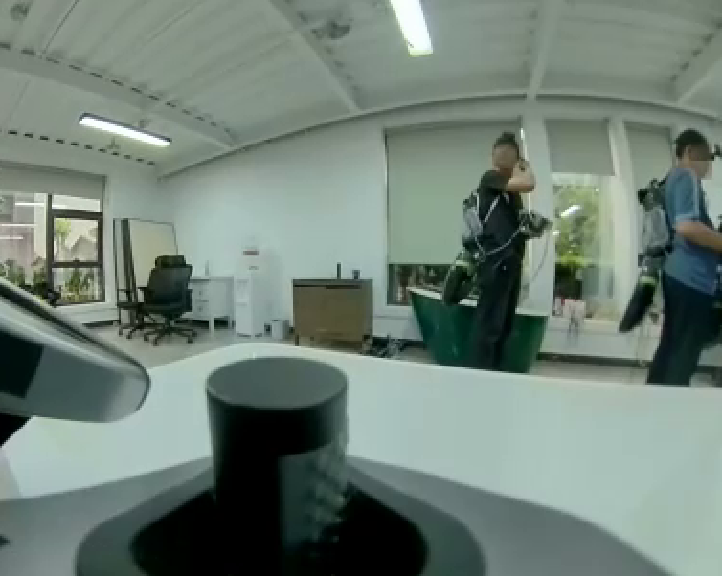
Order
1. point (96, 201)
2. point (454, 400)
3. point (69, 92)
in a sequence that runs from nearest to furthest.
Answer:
point (454, 400) → point (69, 92) → point (96, 201)

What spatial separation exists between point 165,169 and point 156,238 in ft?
4.029

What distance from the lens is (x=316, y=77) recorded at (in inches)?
103.99

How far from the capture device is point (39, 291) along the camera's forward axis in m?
2.496

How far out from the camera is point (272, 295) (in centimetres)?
372.6

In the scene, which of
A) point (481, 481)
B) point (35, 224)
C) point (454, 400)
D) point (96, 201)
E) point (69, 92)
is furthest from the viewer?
point (96, 201)

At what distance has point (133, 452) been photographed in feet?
0.878

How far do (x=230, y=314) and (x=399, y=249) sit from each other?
99.09 inches

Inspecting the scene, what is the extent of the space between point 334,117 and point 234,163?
1.639 m

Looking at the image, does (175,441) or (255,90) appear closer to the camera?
(175,441)

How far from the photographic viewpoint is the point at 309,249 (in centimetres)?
356.0

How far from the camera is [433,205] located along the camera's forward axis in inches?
126.26

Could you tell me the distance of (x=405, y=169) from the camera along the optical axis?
3.259 m

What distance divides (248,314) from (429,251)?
7.487 feet

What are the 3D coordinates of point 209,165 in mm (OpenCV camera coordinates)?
(-2237, -1958, 3896)

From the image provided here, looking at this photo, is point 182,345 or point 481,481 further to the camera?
point 182,345

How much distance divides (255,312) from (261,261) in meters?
0.695

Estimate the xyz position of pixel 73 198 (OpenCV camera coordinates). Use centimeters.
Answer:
(-424.7, -152.9, 297.7)

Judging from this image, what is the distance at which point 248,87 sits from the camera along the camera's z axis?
261.9cm

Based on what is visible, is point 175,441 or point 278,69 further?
point 278,69

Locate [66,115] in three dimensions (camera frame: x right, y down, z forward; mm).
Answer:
(-3299, -2210, 2050)

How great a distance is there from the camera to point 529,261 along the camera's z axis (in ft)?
9.418

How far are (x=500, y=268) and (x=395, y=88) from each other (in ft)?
7.680
